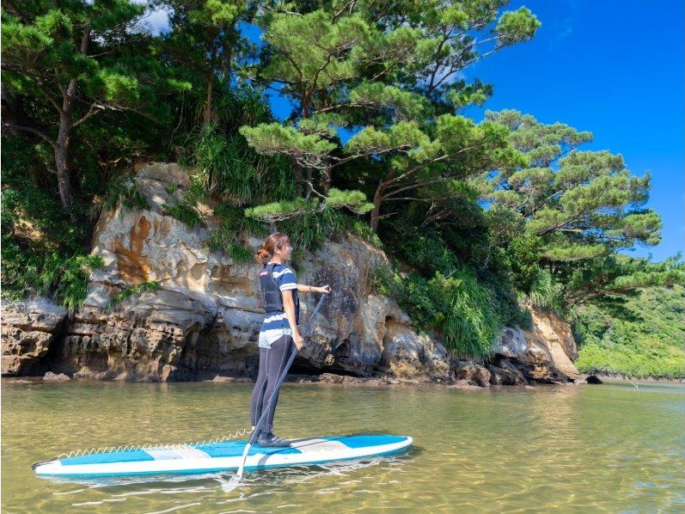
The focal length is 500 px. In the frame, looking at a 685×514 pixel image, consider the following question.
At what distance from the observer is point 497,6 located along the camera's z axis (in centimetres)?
1338

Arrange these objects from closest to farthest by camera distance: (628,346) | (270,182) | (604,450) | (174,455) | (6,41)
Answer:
(174,455), (604,450), (6,41), (270,182), (628,346)

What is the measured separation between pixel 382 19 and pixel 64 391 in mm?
12410

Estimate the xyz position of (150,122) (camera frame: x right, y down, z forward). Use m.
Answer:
(-4.55, -3.19, 11.91)

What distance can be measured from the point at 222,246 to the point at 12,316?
162 inches

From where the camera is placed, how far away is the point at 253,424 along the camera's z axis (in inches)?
161

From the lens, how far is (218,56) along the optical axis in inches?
491

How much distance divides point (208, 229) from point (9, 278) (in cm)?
390

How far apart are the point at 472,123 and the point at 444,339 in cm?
553

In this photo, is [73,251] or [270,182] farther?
[270,182]

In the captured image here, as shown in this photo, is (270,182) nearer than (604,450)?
No

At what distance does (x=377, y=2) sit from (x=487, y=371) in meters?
9.87

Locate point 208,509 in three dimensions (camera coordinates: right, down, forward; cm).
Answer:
(-73, 137, 272)

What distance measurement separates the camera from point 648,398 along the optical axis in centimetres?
1127

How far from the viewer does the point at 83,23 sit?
9.81m

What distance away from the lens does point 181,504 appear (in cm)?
279

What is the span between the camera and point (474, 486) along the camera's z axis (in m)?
3.33

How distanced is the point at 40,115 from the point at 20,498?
37.7 ft

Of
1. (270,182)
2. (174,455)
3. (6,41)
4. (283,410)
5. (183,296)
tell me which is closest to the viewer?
(174,455)

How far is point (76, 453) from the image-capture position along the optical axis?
3.74m

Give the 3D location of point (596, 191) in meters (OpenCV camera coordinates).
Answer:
(9.26, -2.40, 18.30)

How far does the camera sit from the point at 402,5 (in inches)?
529

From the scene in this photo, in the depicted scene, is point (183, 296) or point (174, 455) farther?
point (183, 296)
